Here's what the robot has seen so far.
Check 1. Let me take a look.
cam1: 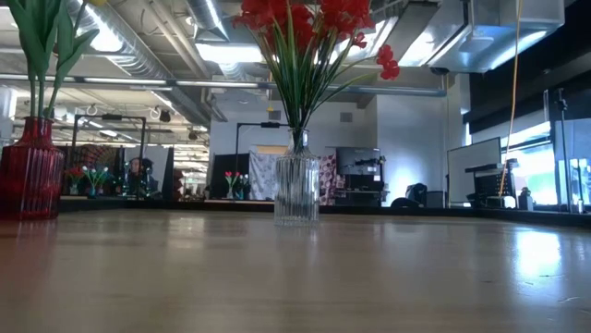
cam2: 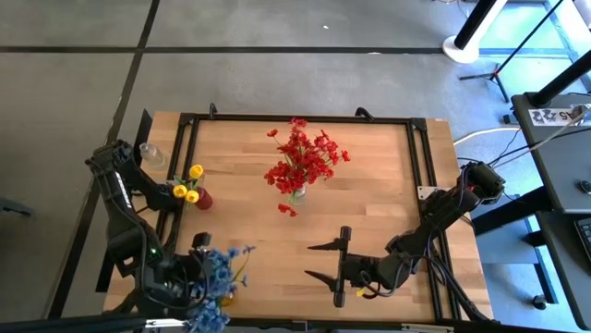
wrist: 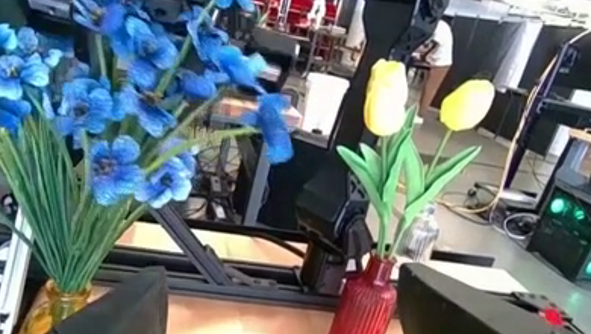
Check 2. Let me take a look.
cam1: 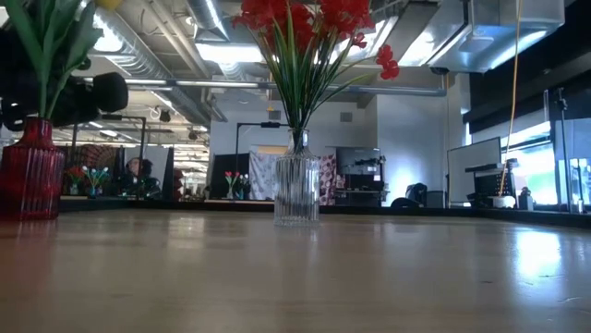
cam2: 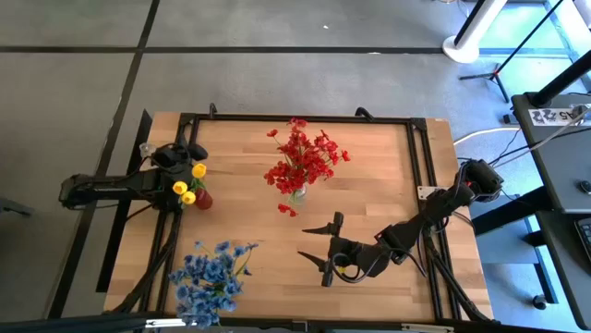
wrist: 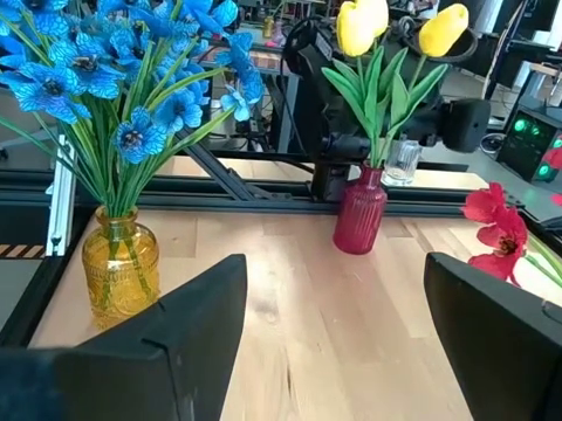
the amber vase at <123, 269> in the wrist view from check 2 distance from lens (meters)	0.35
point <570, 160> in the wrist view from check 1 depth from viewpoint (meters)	3.94
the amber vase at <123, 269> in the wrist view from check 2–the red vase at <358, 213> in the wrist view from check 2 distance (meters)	0.30
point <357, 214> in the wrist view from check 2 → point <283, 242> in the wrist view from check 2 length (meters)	0.11
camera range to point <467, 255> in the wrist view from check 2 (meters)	0.57
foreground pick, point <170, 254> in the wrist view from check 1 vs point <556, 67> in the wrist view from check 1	point <170, 254> in the wrist view from check 1
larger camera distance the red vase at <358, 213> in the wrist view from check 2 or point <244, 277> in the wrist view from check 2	red vase at <358, 213> in the wrist view from check 2
